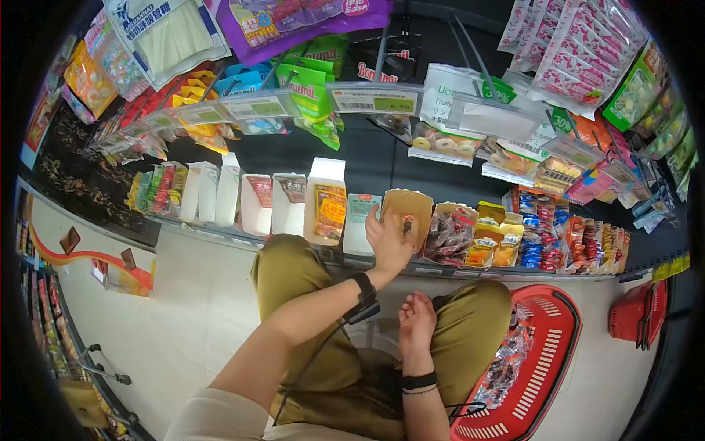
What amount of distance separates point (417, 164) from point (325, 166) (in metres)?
0.300

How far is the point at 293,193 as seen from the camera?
2.044 feet

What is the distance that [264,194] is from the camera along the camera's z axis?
641mm

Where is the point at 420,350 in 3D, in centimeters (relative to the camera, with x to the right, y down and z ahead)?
(10.3, 22.3, 33.4)

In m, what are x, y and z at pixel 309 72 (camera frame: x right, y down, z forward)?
(-0.071, -0.204, 0.259)

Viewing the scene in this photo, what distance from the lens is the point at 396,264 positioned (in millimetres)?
404

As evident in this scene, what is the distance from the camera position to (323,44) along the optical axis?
1.111 ft

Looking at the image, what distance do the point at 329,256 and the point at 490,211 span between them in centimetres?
44.2

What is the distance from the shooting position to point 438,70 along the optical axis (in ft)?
0.751

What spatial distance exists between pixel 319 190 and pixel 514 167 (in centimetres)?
46.2

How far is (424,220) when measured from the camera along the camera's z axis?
0.624 metres

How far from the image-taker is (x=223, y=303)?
0.758 m

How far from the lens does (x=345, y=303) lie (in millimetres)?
337

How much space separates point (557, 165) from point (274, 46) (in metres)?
0.503

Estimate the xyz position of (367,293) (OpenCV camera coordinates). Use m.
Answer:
(0.012, 0.121, 0.364)

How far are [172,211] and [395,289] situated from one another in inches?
32.97

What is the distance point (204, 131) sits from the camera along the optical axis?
1.041 feet

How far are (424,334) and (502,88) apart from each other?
409 mm
